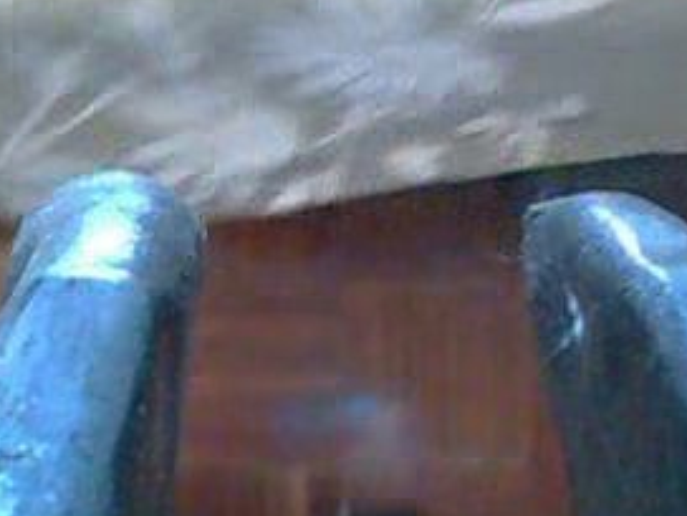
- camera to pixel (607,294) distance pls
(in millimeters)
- Somewhere near 82 millimeters.
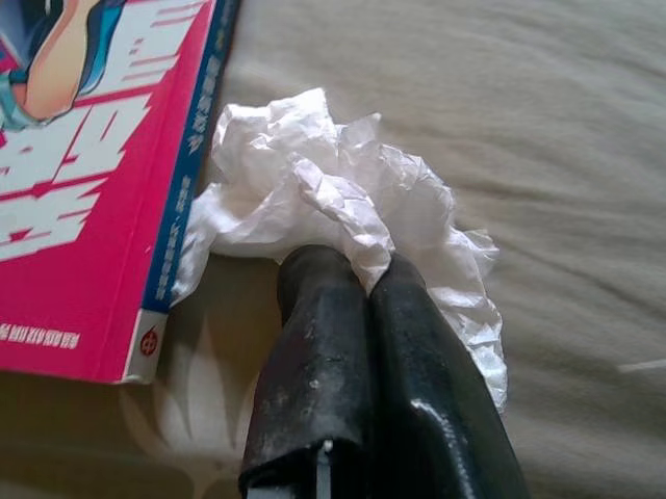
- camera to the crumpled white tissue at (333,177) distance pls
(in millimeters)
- Somewhere near 108 millimeters.
